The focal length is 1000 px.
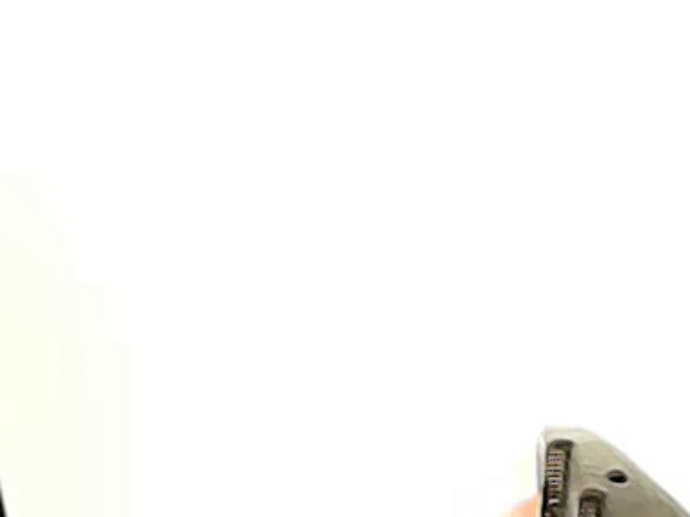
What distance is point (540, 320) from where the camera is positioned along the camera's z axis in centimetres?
17.5

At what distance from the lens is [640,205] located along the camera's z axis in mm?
172

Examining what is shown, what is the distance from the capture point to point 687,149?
17.0 cm

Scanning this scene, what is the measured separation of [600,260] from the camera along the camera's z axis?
0.174 m

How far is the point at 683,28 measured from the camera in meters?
0.169

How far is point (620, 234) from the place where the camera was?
0.567ft

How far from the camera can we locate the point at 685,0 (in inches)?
6.63
